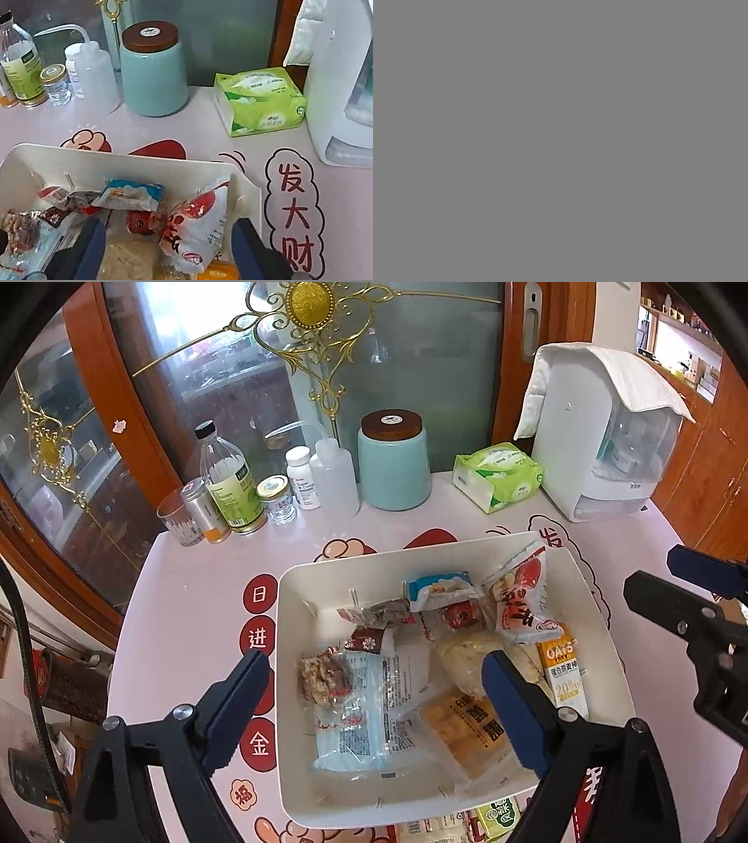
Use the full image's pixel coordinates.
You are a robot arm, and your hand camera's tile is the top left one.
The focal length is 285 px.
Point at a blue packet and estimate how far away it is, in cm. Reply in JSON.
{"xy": [131, 192], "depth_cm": 32.5}
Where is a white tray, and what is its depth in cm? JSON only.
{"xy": [12, 173], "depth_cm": 34.0}
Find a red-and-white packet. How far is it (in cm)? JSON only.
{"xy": [194, 225], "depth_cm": 27.3}
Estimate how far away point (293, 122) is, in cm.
43.3
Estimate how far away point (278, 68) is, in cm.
45.3
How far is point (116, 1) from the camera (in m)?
0.45
